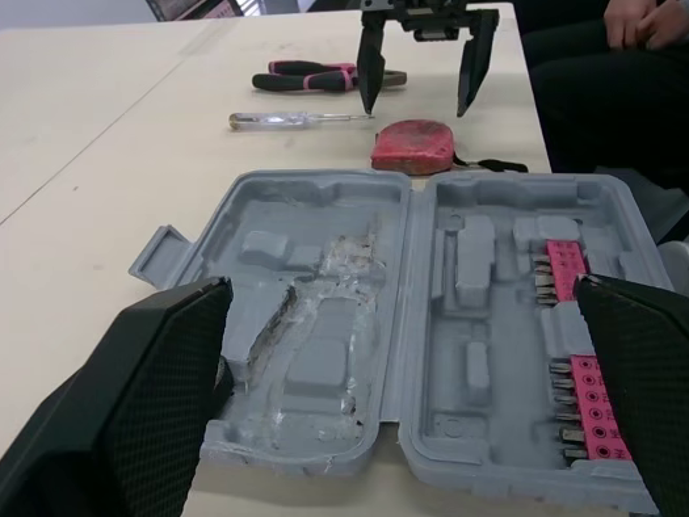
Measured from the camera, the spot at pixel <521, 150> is 38.4 centimeters away.
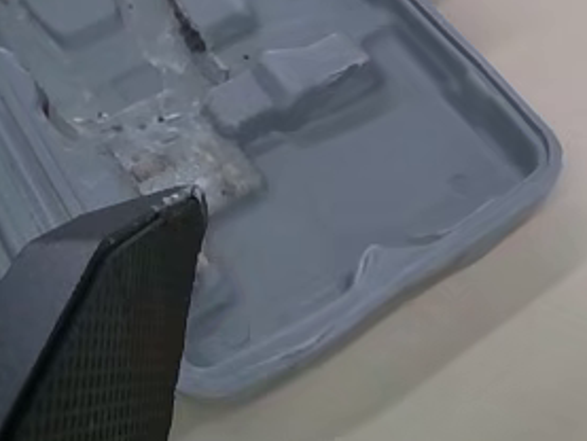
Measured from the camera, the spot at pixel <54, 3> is 27.3 centimeters away.
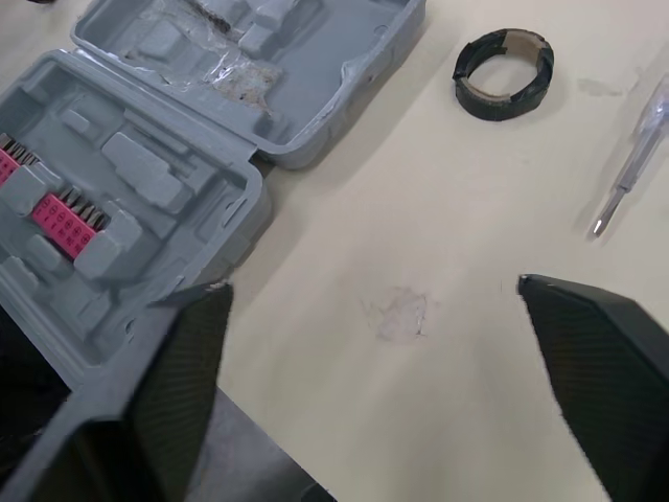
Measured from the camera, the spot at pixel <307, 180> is 19.6 centimeters away.
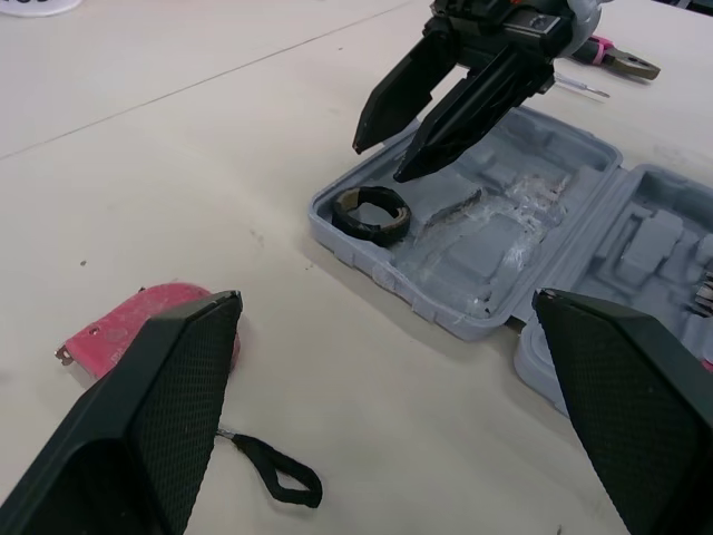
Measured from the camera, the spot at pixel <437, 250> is 23.8 centimeters away.
